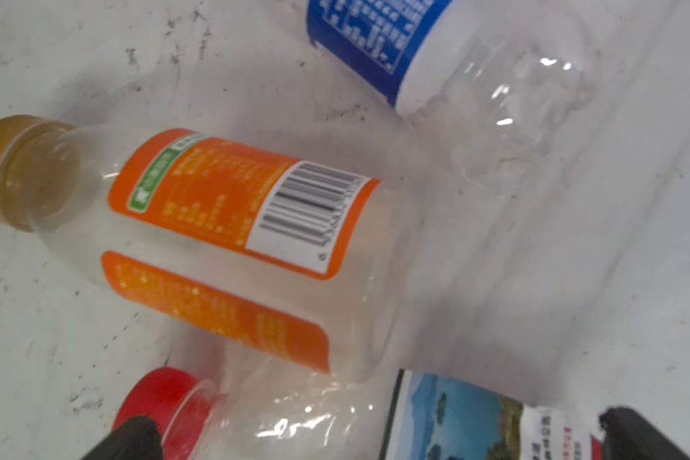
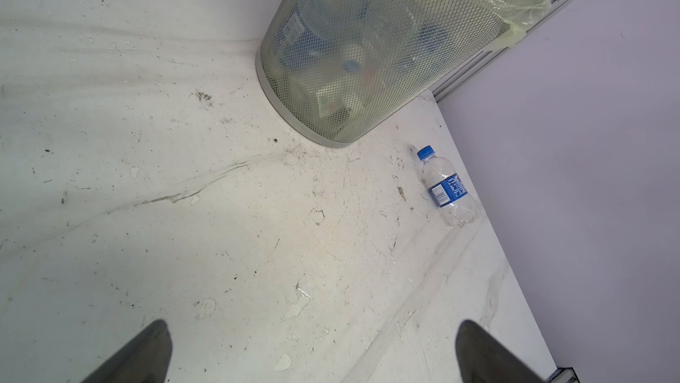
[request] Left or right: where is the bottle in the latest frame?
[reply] right
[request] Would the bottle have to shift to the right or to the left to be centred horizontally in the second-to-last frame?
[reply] right
